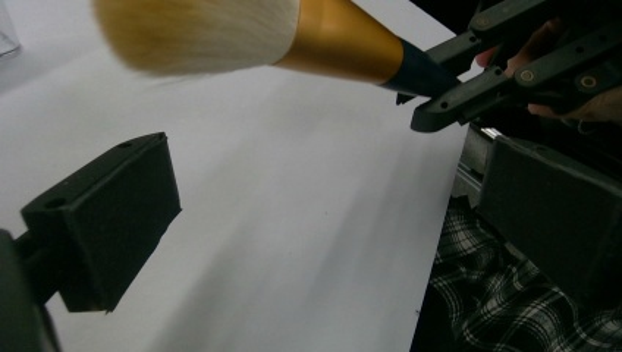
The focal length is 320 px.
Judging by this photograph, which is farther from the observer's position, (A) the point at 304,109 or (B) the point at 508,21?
(A) the point at 304,109

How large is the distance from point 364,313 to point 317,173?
9.8cm

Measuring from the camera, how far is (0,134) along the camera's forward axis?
0.164 meters

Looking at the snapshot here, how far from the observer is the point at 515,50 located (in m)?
0.171

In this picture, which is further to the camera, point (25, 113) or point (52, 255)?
point (25, 113)

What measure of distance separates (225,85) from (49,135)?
0.113 metres

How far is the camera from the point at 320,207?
0.218 metres

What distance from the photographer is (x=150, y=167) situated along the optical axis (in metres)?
0.079

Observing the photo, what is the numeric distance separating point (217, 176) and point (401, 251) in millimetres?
137

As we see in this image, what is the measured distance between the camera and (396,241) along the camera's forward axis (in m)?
0.231

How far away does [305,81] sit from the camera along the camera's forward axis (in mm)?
278

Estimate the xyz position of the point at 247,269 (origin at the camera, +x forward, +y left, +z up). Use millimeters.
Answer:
(178, 36, -52)

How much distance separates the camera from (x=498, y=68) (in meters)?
0.138

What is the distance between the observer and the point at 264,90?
253mm

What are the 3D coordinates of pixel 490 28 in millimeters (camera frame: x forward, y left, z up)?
(145, -83, 68)

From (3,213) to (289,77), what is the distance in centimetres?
20.4

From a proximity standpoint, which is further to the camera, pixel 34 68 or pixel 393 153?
pixel 393 153
